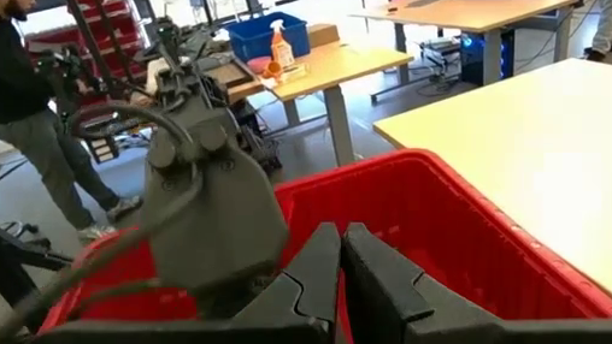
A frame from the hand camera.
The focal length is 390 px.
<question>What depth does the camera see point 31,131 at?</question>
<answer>211 cm</answer>
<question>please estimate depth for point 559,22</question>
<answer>254 cm</answer>
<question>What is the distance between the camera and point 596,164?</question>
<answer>73 cm</answer>
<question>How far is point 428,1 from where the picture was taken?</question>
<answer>315 cm</answer>
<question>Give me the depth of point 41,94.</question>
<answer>205 cm</answer>
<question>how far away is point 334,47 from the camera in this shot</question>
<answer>256 cm</answer>
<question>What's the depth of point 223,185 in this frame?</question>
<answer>19 cm</answer>
